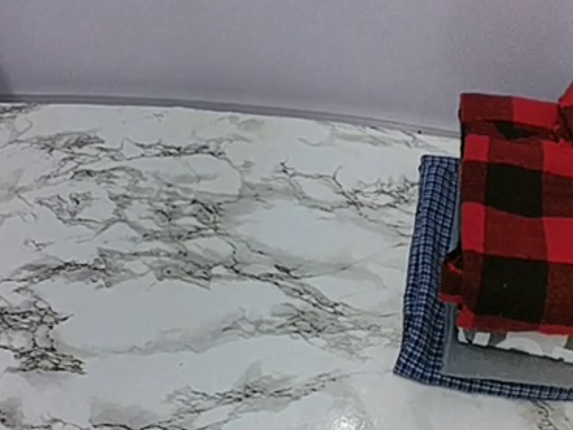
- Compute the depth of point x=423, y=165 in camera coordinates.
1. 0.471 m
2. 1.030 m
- 1
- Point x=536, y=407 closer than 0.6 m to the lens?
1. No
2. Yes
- 2
